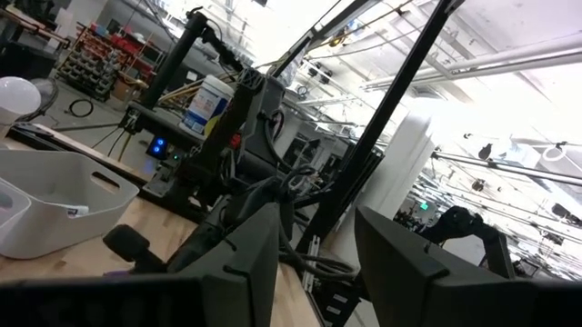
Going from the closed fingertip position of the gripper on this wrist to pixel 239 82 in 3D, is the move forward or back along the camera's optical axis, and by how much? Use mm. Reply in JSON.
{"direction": "forward", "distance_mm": 471}

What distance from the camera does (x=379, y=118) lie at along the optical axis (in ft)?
2.755

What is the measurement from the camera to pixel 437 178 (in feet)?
17.035

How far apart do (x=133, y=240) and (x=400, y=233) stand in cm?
32.4

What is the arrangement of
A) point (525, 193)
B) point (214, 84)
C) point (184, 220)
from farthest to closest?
point (525, 193) > point (214, 84) > point (184, 220)

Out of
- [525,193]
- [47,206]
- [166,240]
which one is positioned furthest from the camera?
[525,193]

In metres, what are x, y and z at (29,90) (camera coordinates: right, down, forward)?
(-0.453, -0.130, 0.499)

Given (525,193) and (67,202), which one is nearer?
(67,202)

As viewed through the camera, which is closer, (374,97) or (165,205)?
(165,205)

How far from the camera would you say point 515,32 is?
2709 mm

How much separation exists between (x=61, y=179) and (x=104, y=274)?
10.12 inches

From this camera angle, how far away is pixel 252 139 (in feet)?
1.383

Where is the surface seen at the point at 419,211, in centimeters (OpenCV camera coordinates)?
(218.7, 77.9, 509.3)

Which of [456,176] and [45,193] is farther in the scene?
[456,176]

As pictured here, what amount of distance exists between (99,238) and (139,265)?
24.9 centimetres

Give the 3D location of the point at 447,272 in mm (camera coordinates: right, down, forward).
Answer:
(32, 22, 61)

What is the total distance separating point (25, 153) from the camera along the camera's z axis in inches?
18.39

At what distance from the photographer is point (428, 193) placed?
5147 mm

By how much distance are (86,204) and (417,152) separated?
4128 millimetres

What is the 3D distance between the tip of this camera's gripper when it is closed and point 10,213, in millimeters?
427

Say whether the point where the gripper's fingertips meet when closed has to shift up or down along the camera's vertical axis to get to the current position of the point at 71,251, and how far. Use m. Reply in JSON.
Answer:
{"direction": "down", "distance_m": 0.107}

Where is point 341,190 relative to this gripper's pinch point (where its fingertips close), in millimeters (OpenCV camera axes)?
(127, 50, 738)

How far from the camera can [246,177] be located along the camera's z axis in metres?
0.394

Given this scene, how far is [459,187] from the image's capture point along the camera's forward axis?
16.649 ft

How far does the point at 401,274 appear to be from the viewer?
0.071 metres

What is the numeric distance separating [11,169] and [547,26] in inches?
137.27
